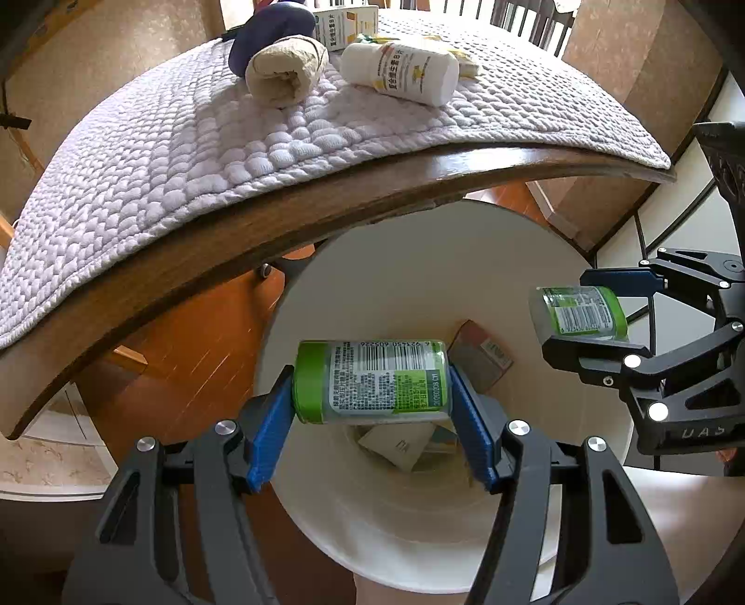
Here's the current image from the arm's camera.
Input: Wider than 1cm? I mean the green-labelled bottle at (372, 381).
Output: Yes
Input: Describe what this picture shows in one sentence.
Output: A black gripper with blue pads holds a green-capped container over a round white bin beside a wooden table covered with a pale mat.
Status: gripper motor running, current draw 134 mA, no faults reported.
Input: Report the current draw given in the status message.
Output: The current draw is 134 mA.
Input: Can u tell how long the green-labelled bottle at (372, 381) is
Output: Approximately 5cm
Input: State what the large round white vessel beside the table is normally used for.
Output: holding trash
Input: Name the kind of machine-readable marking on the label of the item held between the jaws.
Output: a barcode
